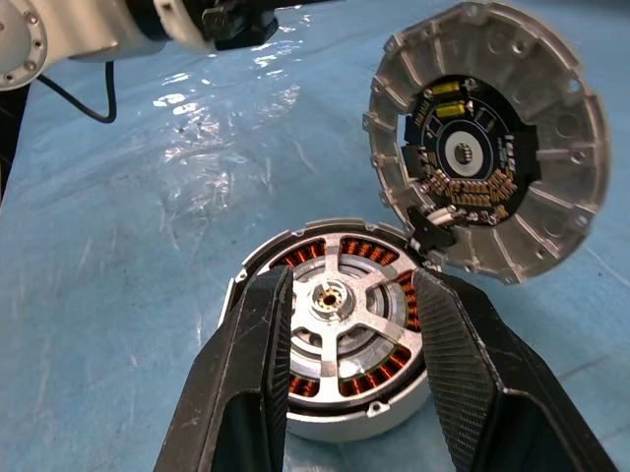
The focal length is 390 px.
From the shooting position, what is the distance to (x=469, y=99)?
12.8cm

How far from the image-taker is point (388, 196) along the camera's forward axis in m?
0.170

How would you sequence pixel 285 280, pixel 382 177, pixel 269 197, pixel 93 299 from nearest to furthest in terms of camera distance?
pixel 285 280
pixel 382 177
pixel 93 299
pixel 269 197

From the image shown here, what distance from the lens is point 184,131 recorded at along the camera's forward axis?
0.362 m

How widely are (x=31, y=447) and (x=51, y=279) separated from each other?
0.110 meters

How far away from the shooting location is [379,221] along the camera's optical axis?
22.9 cm

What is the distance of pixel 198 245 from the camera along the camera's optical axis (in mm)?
245

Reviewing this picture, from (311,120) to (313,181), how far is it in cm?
8.8

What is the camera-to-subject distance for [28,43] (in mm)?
193

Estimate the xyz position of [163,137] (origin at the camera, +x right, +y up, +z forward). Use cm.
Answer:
(-13.6, 9.3, 36.1)

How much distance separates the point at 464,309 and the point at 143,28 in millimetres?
224

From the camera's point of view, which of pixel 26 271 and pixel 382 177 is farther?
pixel 26 271

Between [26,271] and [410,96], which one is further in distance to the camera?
[26,271]

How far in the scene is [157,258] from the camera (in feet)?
0.798

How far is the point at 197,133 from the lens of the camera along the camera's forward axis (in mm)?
354

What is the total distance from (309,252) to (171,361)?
8.6 centimetres

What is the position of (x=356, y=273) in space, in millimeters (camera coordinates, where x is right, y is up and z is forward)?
(20, -15, 164)

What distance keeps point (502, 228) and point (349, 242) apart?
2.49 inches

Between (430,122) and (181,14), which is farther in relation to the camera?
(181,14)

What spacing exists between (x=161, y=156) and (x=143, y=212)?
74 millimetres

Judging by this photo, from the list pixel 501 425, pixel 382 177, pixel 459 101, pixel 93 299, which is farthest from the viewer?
pixel 93 299

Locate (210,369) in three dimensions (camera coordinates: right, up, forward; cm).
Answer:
(-1.6, -2.2, 6.3)

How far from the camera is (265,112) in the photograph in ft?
1.183
